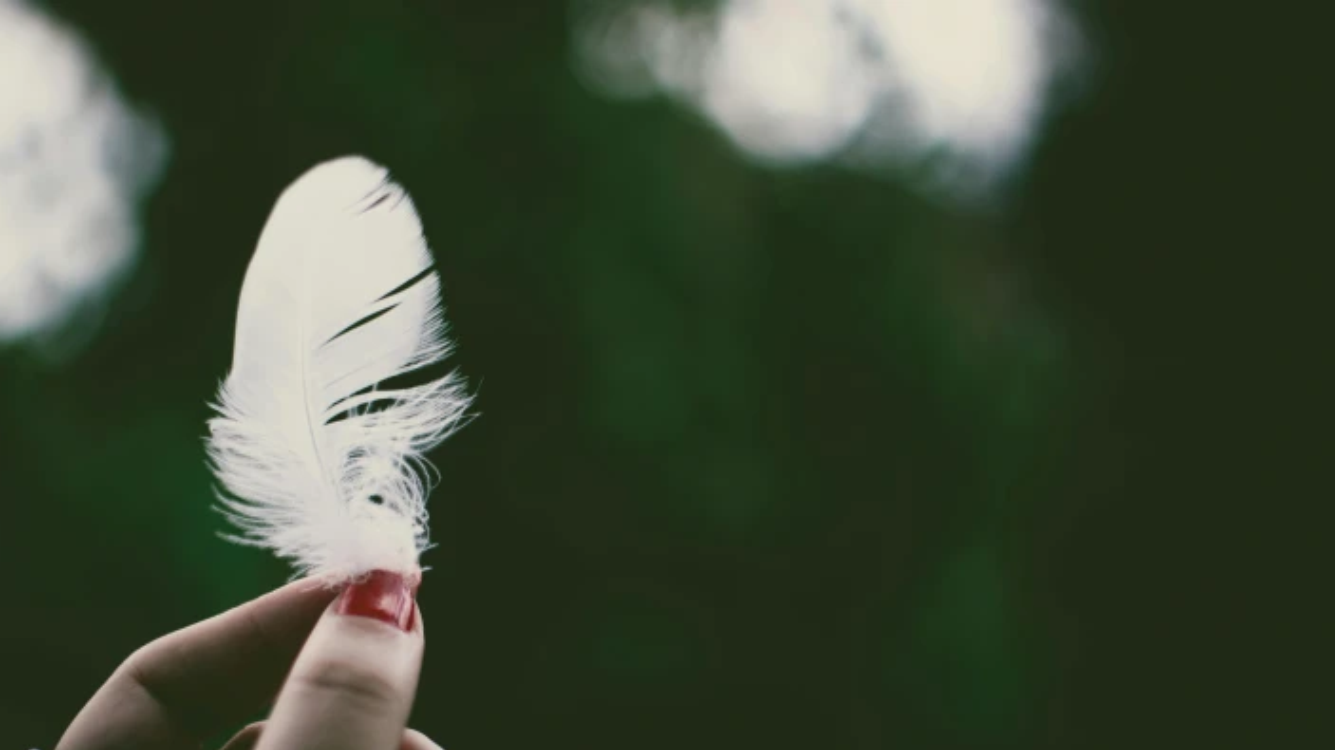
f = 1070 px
> Please estimate the real-world length of the white feather at (331, 378), taking its longest visible dimension. (Unit: mm) Roughly is fine. Answer in JSON.
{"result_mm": 71}
> How wide is the white feather at (331, 378) where the fingers would close on it, in mm? Roughly is fine. Answer in JSON.
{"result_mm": 39}
